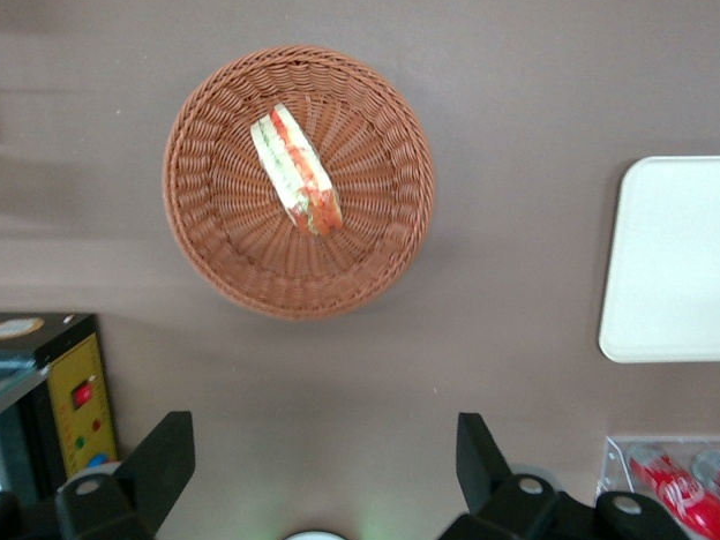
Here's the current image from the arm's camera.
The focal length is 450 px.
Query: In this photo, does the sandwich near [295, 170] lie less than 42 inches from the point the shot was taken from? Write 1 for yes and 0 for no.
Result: 1
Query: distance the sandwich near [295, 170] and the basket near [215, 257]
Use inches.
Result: 6.4
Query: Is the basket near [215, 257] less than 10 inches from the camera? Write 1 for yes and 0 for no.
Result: 0
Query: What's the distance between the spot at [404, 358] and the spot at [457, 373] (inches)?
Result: 3.0
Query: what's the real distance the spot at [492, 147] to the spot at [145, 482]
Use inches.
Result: 19.9
